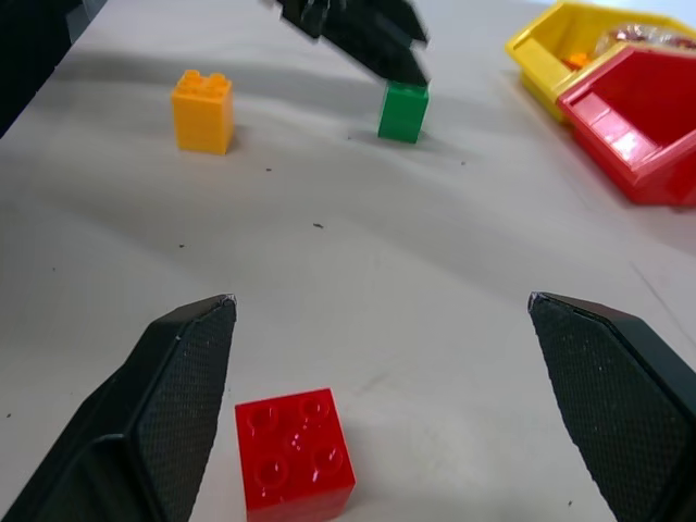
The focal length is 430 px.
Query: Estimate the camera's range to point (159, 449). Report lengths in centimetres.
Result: Around 6.2 cm
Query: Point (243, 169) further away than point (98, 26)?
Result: No
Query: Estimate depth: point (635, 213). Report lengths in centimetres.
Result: Around 31.2 cm
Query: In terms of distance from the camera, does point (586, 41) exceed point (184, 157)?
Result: Yes
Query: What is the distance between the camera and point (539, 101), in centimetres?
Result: Around 42.1 cm
